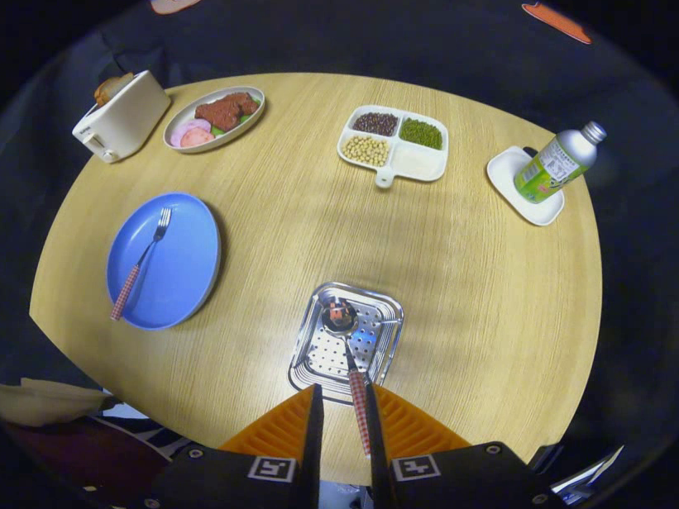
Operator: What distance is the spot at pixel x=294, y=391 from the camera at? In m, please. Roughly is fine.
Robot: Around 0.27 m.
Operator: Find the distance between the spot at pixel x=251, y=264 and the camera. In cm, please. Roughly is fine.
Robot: Roughly 32 cm from the viewpoint.
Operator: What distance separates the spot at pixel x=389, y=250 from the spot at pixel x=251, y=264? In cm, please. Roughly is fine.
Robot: approx 17 cm
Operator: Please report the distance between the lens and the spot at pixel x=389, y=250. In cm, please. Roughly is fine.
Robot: Around 32 cm.
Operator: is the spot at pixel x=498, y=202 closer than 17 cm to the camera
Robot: no
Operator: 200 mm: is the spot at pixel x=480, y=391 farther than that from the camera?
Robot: yes
